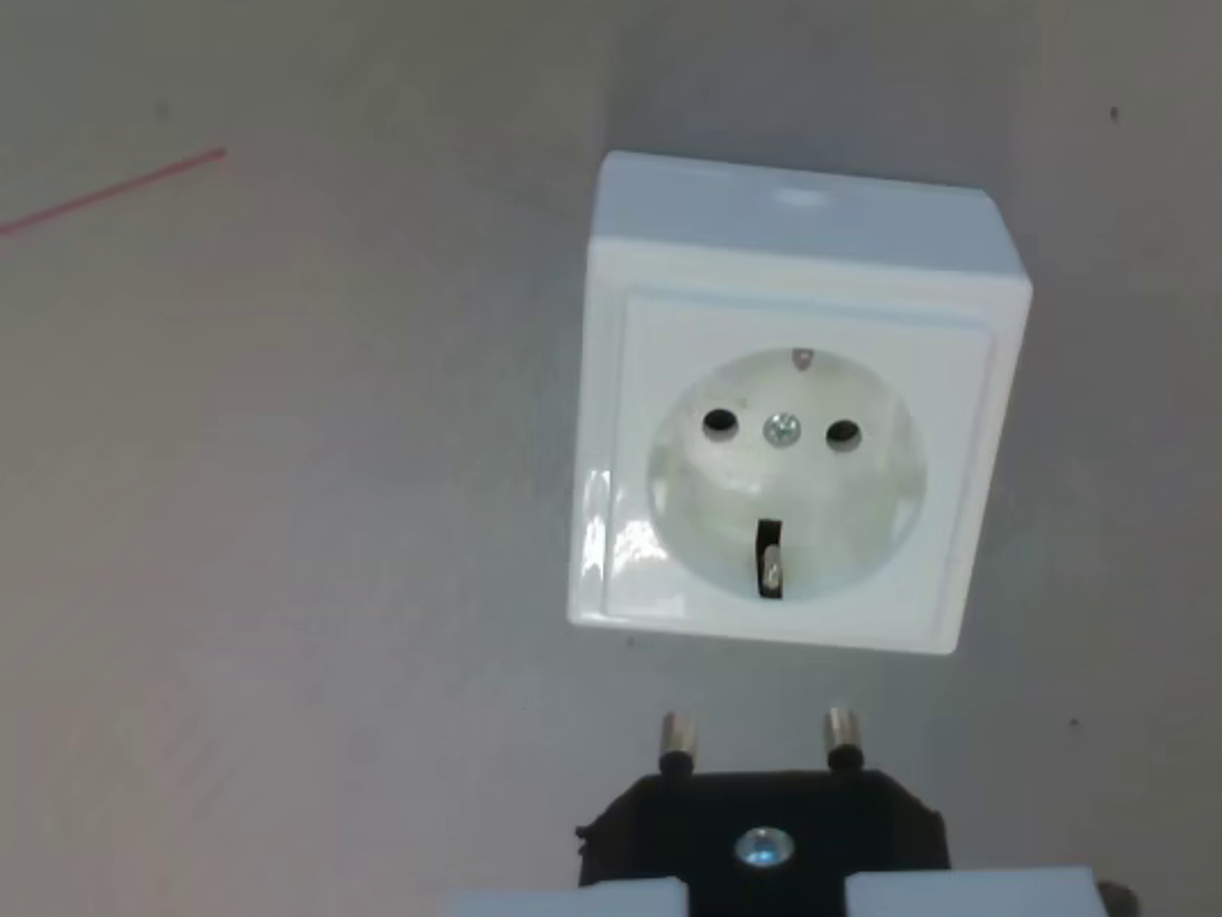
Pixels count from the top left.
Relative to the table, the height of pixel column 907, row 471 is 4.6 cm.
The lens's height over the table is 22.7 cm.
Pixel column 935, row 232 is 3.0 cm above the table.
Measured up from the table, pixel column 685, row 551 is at 4.9 cm.
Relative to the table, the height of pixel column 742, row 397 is 3.5 cm.
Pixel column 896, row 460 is 4.2 cm above the table.
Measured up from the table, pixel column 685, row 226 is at 4.0 cm.
